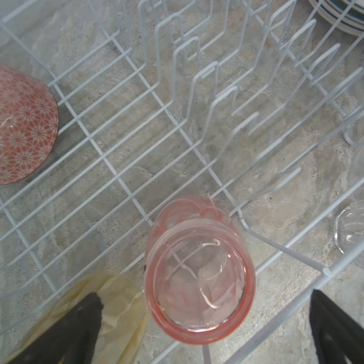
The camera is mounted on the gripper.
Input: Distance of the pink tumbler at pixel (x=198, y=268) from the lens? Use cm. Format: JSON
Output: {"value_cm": 11}
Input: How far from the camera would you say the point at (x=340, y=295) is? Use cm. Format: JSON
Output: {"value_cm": 20}
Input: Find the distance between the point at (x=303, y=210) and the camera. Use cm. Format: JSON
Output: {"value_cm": 21}
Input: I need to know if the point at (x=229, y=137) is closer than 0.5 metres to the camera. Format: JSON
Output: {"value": true}
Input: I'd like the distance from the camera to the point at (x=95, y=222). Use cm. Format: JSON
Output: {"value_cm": 24}
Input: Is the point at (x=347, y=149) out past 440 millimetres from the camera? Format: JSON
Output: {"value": false}
